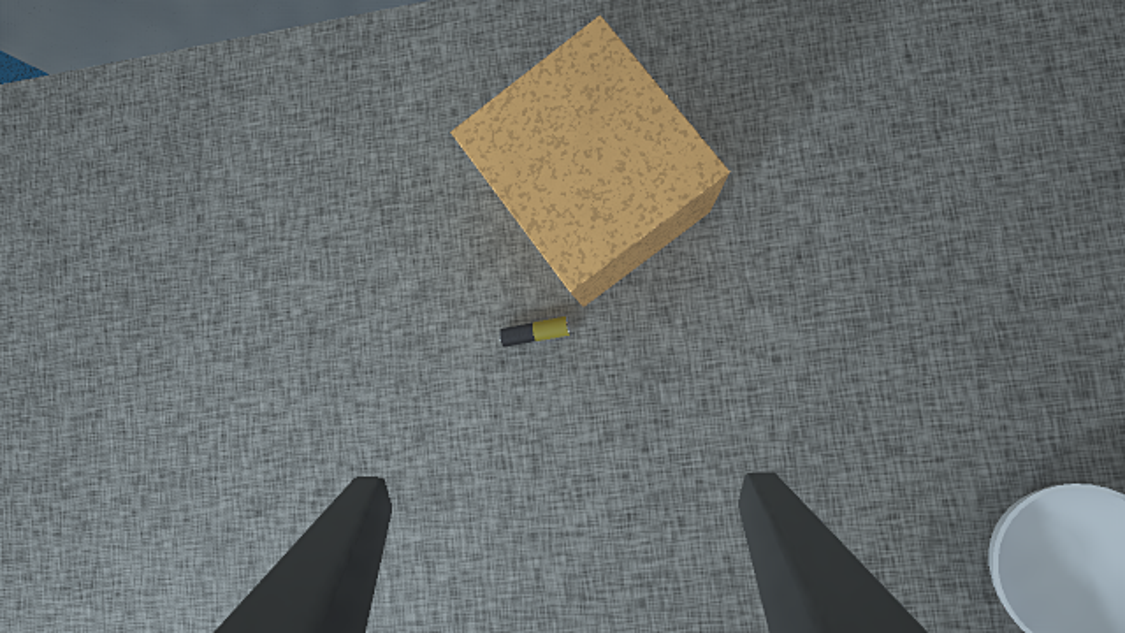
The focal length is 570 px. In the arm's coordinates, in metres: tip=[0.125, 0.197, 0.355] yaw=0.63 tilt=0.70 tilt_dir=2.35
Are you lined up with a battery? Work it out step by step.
Battery: pixel (535, 331)
Going straight down, the gripper lands at: (613, 399)
Gap right in the picture ≈ -0.056 m
Gap up in the picture ≈ 0.049 m
Picture right, in the arm's axes = (cos(yaw), sin(yaw)) = (cos(0.63), sin(0.63)) = (0.808, 0.589)
Picture up, in the arm's axes = (-sin(yaw), cos(yaw)) = (-0.589, 0.808)
Move = gap right × picture right + gap up × picture up = -0.056 × (0.808, 0.589) + 0.049 × (-0.589, 0.808) = (-0.074, 0.007) m
New position = tip + move = (0.125, 0.197) + (-0.074, 0.007) = (0.051, 0.204) m
Distance to move = √((-0.074)² + 0.007²) = 0.074 m
Lined up (within 0.02 m)? 0.074 ≥ 0.02, so no
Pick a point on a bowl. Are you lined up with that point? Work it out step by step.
Bowl: pixel (1062, 560)
Going straight down, the gripper lands at: (613, 399)
Gap right in the picture ≈ 0.287 m
Gap up in the picture ≈ -0.103 m
Picture right, in the arm's axes = (cos(yaw), sin(yaw)) = (cos(0.63), sin(0.63)) = (0.808, 0.589)
Picture up, in the arm's axes = (-sin(yaw), cos(yaw)) = (-0.589, 0.808)
Move = gap right × picture right + gap up × picture up = 0.287 × (0.808, 0.589) + (-0.103) × (-0.589, 0.808) = (0.293, 0.086) m
New position = tip + move = (0.125, 0.197) + (0.293, 0.086) = (0.418, 0.283) m
Distance to move = √(0.293² + 0.086²) = 0.305 m
Lined up (within 0.02 m)? 0.305 ≥ 0.02, so no
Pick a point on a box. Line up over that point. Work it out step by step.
Box: pixel (593, 160)
Going straight down, the gripper lands at: (613, 399)
Gap right in the picture ≈ -0.006 m
Gap up in the picture ≈ 0.146 m
Picture right, in the arm's axes = (cos(yaw), sin(yaw)) = (cos(0.63), sin(0.63)) = (0.808, 0.589)
Picture up, in the arm's axes = (-sin(yaw), cos(yaw)) = (-0.589, 0.808)
Move = gap right × picture right + gap up × picture up = -0.006 × (0.808, 0.589) + 0.146 × (-0.589, 0.808) = (-0.091, 0.114) m
New position = tip + move = (0.125, 0.197) + (-0.091, 0.114) = (0.034, 0.311) m
Distance to move = √((-0.091)² + 0.114²) = 0.146 m
Lined up already (within 0.02 m)? 0.146 ≥ 0.02, so no
